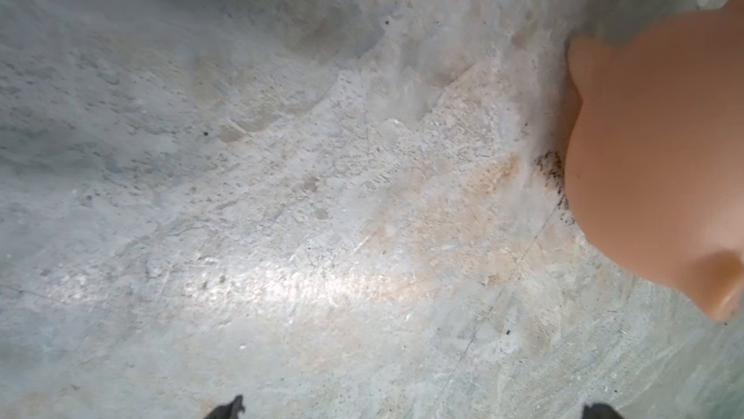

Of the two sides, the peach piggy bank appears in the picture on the right.
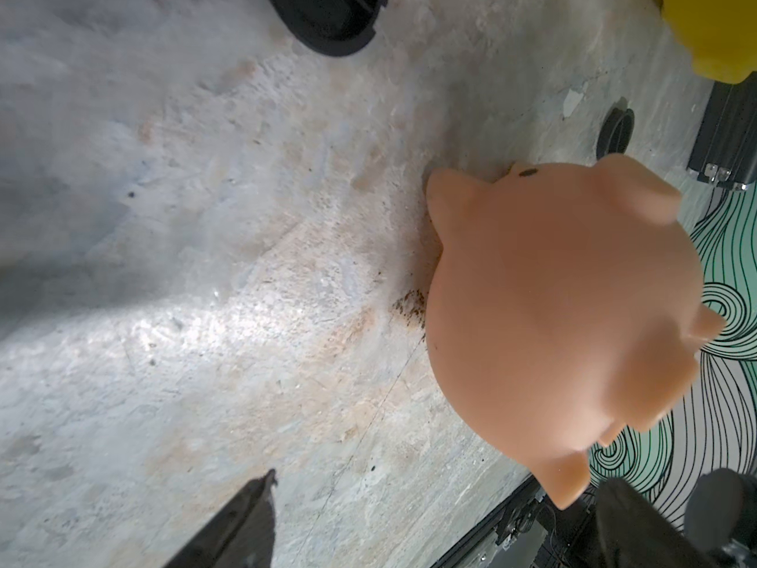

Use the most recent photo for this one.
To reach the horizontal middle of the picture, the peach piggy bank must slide left.
